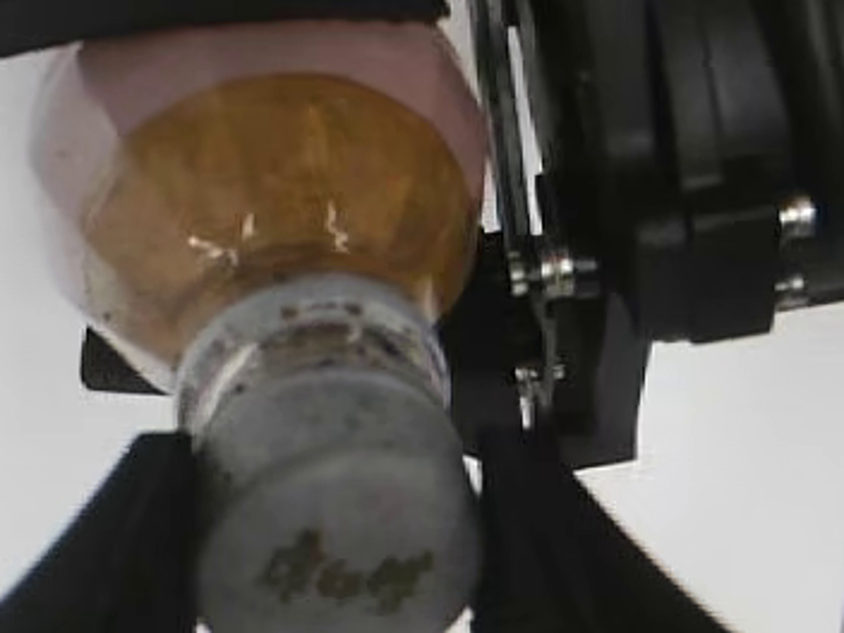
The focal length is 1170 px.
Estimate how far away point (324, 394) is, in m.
0.108
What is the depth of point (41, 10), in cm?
13.7
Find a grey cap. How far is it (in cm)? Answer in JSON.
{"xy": [339, 557], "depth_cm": 10.6}
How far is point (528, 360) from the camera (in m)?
0.183
